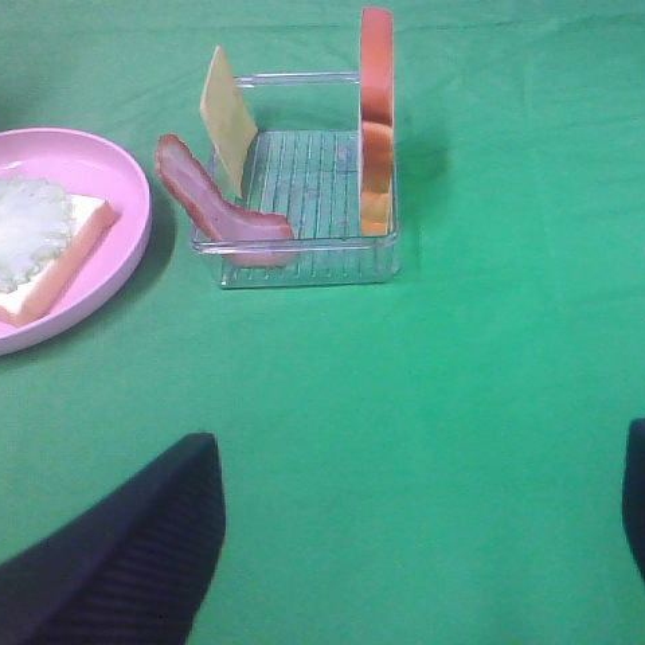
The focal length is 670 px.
the bread slice at (31, 301) offset from gripper (L/R): 23.6 centimetres left
fingertip-to-reddish bacon strip at (229, 222) distance: 35.9 centimetres
